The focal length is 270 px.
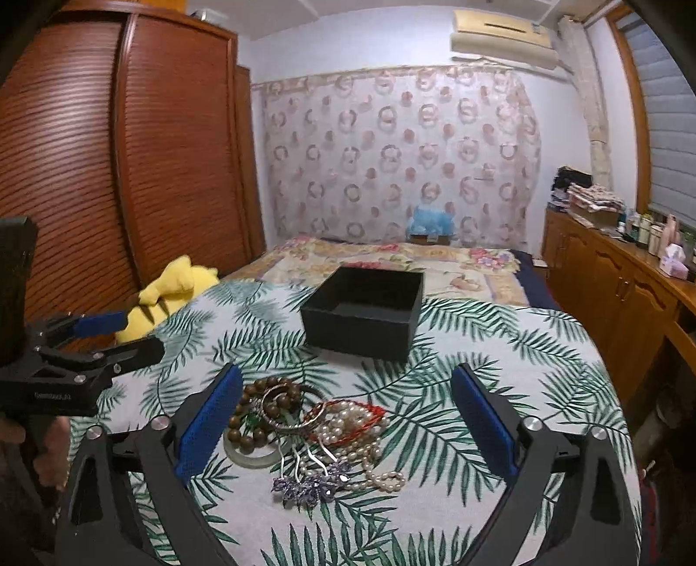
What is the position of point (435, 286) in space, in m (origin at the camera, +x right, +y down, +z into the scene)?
(0.361, 0.011, 1.075)

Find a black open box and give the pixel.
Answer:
(363, 314)

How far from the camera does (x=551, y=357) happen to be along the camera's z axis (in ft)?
0.835

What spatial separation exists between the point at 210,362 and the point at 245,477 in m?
0.176

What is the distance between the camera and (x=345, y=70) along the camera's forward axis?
1.707m

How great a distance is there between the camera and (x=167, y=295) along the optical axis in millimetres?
667

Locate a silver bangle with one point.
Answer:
[287, 414]

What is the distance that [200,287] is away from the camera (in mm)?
735

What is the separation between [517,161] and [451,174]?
22.32 inches

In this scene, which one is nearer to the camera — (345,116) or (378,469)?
(378,469)

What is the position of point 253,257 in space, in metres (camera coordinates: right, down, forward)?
(-0.565, -0.156, 1.531)

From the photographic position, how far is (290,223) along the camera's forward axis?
7.909 feet

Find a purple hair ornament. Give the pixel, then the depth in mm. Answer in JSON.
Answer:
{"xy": [313, 480], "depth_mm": 161}

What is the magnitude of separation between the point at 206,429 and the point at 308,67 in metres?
2.572

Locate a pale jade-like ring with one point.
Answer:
[254, 458]

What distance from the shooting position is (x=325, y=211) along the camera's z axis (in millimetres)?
2274

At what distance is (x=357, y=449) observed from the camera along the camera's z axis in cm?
19.0

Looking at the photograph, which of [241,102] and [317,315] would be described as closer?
[317,315]

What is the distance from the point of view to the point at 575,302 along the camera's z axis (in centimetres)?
125.5

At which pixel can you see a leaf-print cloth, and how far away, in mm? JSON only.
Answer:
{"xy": [501, 348], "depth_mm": 286}

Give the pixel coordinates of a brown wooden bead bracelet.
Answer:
(253,414)

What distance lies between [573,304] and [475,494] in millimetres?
1790

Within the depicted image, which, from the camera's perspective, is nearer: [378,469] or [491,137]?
[378,469]
